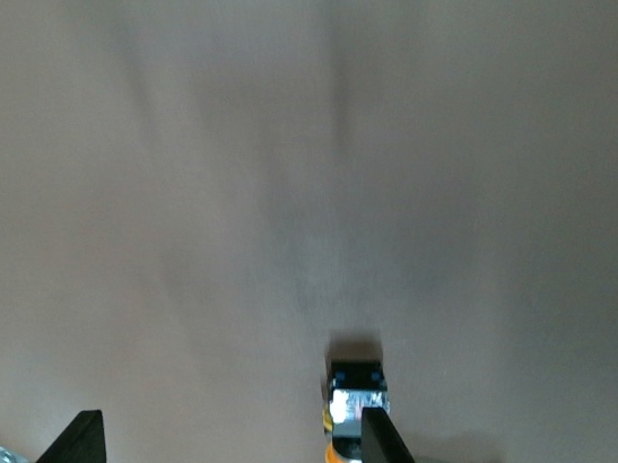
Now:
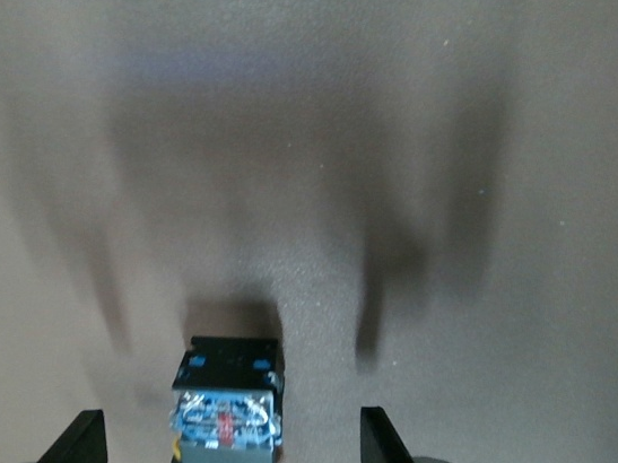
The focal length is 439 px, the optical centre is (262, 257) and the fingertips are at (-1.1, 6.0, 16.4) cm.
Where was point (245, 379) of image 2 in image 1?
[368, 384]
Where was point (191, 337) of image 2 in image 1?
[331, 359]
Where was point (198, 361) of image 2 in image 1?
[341, 375]
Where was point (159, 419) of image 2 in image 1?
[308, 399]
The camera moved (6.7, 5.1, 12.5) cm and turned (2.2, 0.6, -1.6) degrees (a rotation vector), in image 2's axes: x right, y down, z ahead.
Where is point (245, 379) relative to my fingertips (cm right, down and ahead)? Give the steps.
Match in image 1: (368, 384)
Lens distortion: small
Without the rotation = (368, 384) rotated by (-2.2, -0.6, 1.6) degrees = (361, 405)
Disparity in x = 361 - 245 = 116 px
Pixels from centre = 361 - 262 = 99 px
Depth = (focal length · move right - pixels from centre · move ahead) / disparity = (439 · 6.7 - 99 · 12.5) / 116 = (2941.3 - 1237.5) / 116 = 1703.8 / 116 = 14.7 cm
Right of the camera = (x - centre x) · depth / focal length = (245 - 262) · 14.7 / 439 = -0.6 cm
Down from the camera = (y - centre y) · depth / focal length = (379 - 257) · 14.7 / 439 = 4.1 cm
From the fingertips = (right, down, depth) - fingertips = (-0.6, 4.1, 14.7) - (-1.1, 6.0, 16.4) = (0.5, -1.9, -1.7) cm
Would closing now pinch that exact spot? no
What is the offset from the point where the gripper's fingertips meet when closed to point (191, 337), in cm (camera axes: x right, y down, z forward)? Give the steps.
Match in image 1: (331, 359)
Lens distortion: small
Without the rotation = (331, 359) rotated by (-2.2, -0.6, 1.6) degrees = (324, 379)
Disparity in x = 324 - 191 = 133 px
Pixels from centre = 324 - 262 = 62 px
Depth = (focal length · move right - pixels from centre · move ahead) / disparity = (439 · 6.7 - 62 · 12.5) / 133 = (2941.3 - 775) / 133 = 2166.3 / 133 = 16.3 cm
Right of the camera = (x - centre x) · depth / focal length = (191 - 262) · 16.3 / 439 = -2.6 cm
Down from the camera = (y - centre y) · depth / focal length = (337 - 257) · 16.3 / 439 = 3.0 cm
From the fingertips = (right, down, depth) - fingertips = (-2.6, 3.0, 16.3) - (-1.1, 6.0, 16.4) = (-1.5, -3.0, -0.1) cm
Would closing now pinch that exact spot? no
